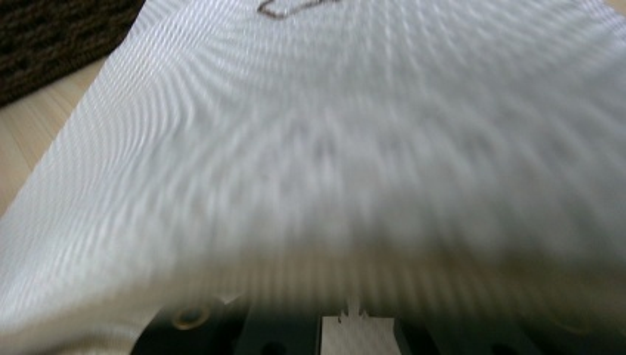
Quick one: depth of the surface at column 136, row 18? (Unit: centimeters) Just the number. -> 22.4
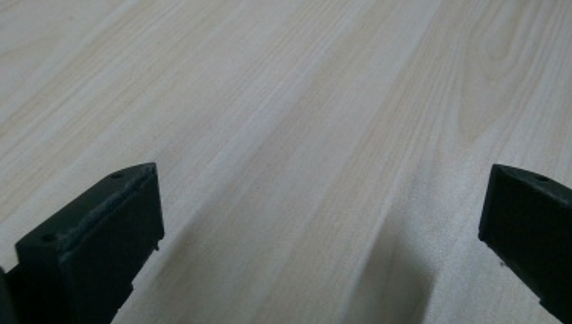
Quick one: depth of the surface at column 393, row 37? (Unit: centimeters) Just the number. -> 15.5
